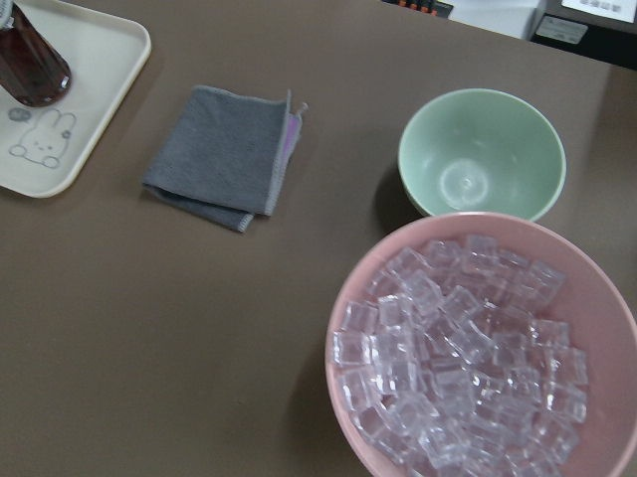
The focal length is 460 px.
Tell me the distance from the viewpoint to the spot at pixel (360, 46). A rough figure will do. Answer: 489 mm.
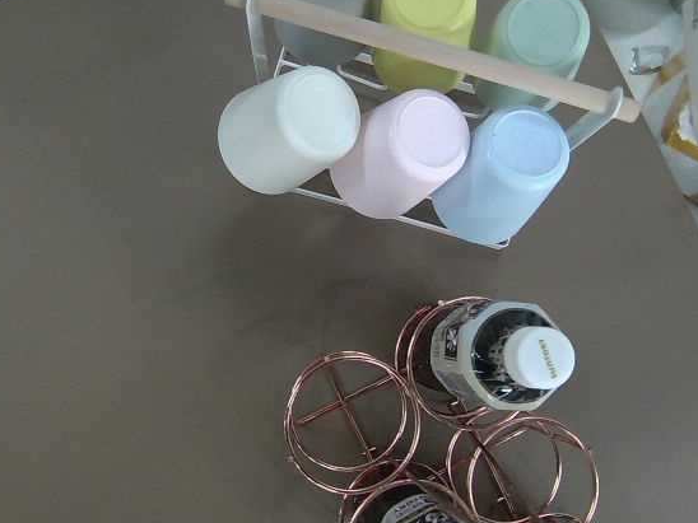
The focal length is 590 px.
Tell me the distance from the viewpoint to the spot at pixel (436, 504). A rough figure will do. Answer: 376 mm.
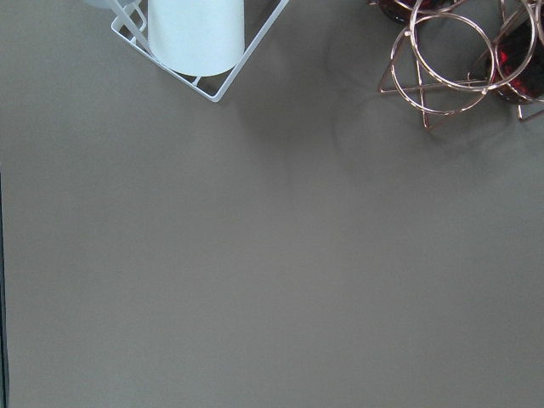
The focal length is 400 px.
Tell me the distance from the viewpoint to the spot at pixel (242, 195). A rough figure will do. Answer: 397 mm.
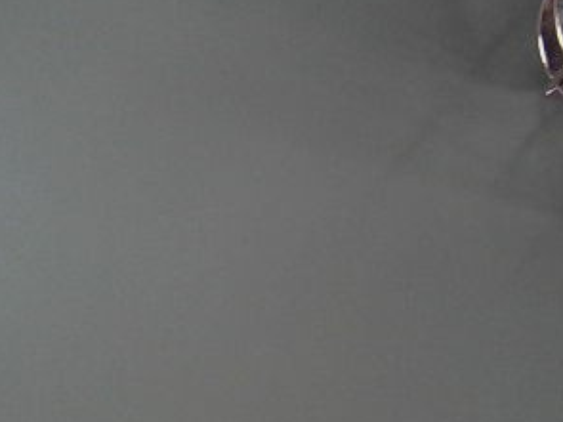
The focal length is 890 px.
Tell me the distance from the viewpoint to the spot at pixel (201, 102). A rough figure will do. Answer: 514 mm.
